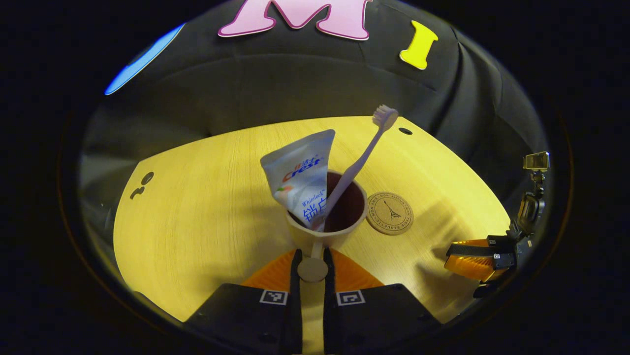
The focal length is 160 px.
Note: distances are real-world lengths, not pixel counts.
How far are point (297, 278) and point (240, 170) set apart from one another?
269 mm

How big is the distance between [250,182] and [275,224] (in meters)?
0.108

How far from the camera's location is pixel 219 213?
0.223m

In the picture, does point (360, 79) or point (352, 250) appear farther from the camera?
point (360, 79)

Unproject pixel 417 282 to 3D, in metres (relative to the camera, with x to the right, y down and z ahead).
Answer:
(0.157, 0.170, 0.153)

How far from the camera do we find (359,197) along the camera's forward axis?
146mm

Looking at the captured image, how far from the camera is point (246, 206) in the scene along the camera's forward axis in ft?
0.785

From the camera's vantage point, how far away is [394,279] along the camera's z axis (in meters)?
0.163

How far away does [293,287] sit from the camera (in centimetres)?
7.8

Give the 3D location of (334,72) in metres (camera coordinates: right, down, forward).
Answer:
(0.055, -0.325, 0.315)

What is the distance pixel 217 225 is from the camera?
8.17 inches

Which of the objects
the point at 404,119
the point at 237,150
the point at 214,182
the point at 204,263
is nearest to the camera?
the point at 204,263

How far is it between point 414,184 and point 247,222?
1.109 ft

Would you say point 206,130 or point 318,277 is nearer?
point 318,277

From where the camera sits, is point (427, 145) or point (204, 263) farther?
point (427, 145)

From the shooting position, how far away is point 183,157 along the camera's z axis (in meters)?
0.322

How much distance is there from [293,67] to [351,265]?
42.2 cm

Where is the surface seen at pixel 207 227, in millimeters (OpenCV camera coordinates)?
(-170, 80, 203)

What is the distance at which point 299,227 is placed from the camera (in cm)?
11.8

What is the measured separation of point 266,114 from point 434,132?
85.8 cm

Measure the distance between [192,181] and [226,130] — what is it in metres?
0.208

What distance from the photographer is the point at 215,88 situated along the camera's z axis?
24.8 centimetres

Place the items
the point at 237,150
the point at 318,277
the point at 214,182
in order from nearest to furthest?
the point at 318,277
the point at 214,182
the point at 237,150
